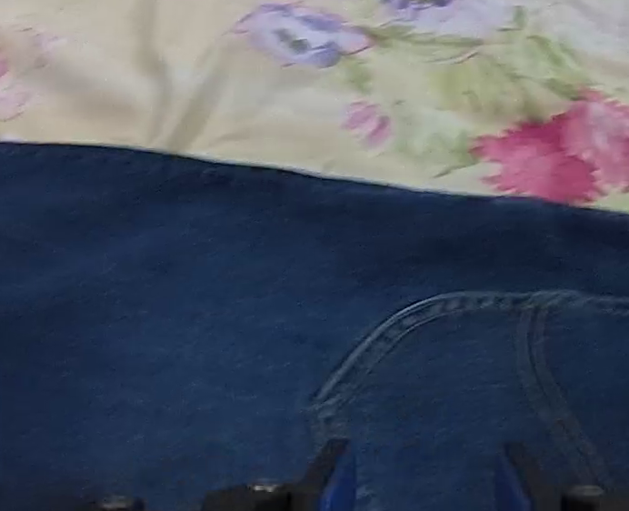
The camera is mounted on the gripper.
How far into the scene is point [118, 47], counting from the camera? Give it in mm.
365
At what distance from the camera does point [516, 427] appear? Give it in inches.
8.3
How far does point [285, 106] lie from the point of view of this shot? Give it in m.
0.326
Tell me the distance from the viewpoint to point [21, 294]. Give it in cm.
25.5
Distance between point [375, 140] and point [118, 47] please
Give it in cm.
16.4
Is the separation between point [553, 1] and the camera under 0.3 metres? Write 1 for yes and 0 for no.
0
